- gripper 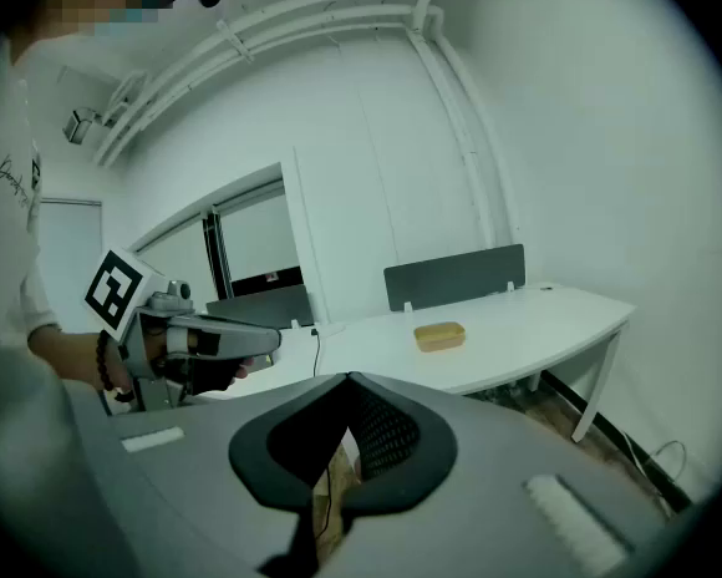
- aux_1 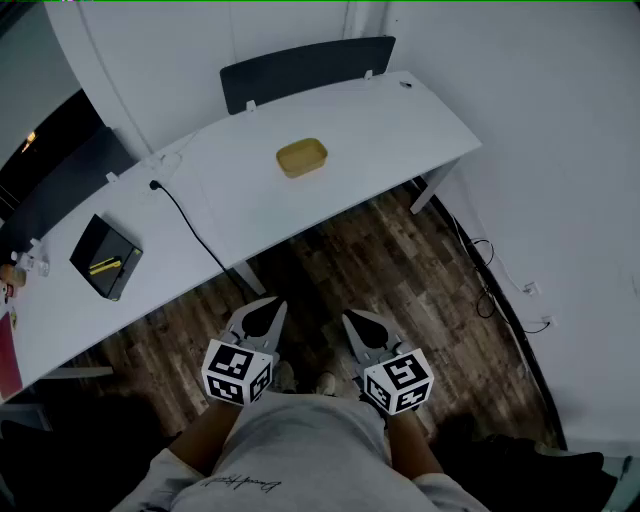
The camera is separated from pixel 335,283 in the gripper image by 1089 millimeters.
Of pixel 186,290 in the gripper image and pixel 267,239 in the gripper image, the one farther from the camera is pixel 267,239 in the gripper image.
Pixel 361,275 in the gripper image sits 1074 millimeters from the camera.
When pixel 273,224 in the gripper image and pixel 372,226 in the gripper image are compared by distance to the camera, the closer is pixel 372,226 in the gripper image.
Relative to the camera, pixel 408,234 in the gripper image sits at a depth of 1021 millimeters.
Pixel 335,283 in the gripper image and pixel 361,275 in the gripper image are 159 millimeters apart.
